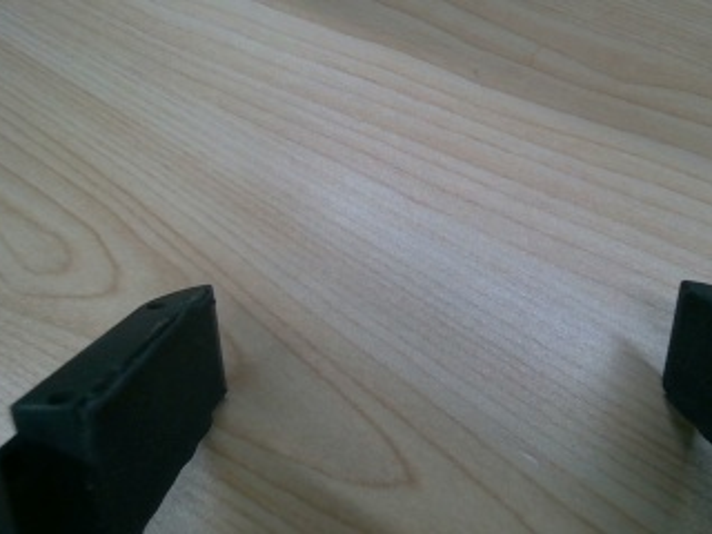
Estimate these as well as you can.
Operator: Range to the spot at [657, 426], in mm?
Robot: approximately 90 millimeters
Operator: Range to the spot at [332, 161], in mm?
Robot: approximately 126 millimeters
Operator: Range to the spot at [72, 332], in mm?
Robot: approximately 109 millimeters
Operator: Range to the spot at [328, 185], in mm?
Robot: approximately 122 millimeters
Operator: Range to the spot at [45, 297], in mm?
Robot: approximately 114 millimeters
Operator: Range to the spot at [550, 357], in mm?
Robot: approximately 98 millimeters
